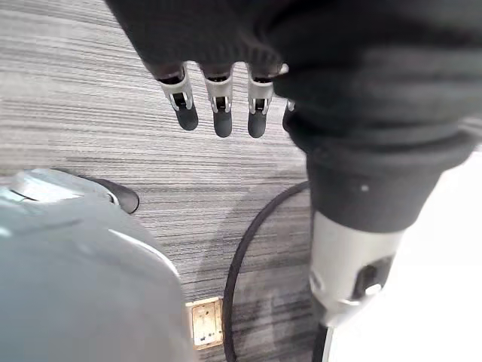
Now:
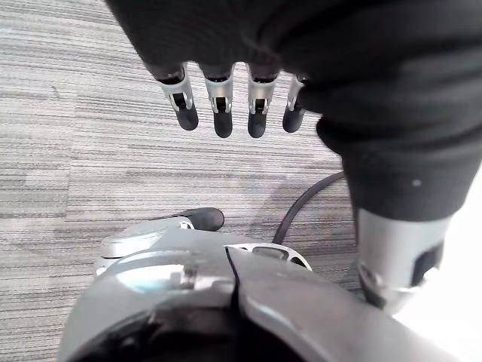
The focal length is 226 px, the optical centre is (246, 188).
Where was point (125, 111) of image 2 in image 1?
[52, 119]
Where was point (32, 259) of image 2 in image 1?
out of view
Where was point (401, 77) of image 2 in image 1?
on the gripper
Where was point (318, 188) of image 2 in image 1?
[277, 200]
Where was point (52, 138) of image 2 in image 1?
out of view
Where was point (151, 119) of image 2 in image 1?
[86, 128]
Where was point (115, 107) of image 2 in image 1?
[39, 114]
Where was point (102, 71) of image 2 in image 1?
[20, 69]
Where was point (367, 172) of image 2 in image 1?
on the gripper
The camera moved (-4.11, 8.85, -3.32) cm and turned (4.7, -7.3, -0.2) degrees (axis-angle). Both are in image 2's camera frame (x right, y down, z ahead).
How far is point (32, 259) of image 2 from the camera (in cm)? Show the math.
Match in image 1: out of view, so can't triangulate
Estimated depth ≈ 50.2 cm
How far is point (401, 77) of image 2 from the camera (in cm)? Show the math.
Match in image 1: it moves with the camera, so can't triangulate
Estimated depth ≈ 4.7 cm
